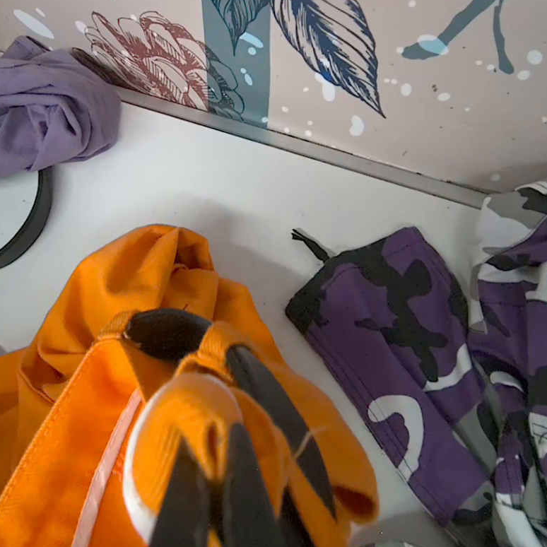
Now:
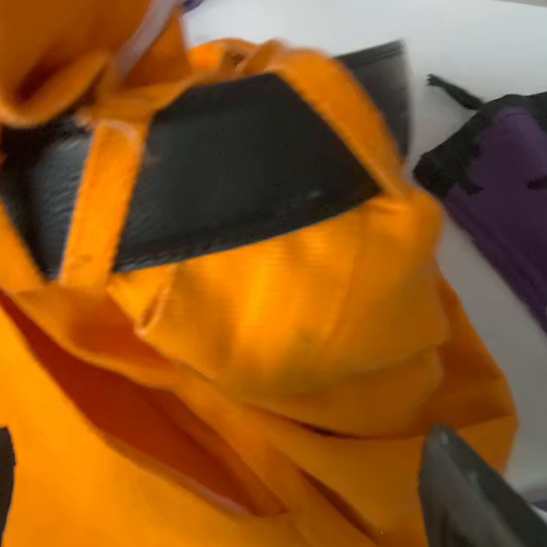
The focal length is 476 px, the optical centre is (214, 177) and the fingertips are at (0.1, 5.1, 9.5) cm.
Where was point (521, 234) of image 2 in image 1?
[351, 358]
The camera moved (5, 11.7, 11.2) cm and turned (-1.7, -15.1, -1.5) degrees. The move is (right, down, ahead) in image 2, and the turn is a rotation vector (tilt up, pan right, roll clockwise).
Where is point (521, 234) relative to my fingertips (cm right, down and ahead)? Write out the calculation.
Match in image 1: (351, 358)
Lens distortion: small, but non-square pixels can throw off triangulation
Depth ≈ 28.7 cm
Right of the camera ≈ 18.5 cm
Down from the camera ≈ 3.2 cm
From the fingertips = (right, down, depth) - fingertips = (18.5, 3.2, 28.7) - (0.1, 5.1, 9.5) = (18.4, -1.9, 19.2) cm
Between the fingers? no
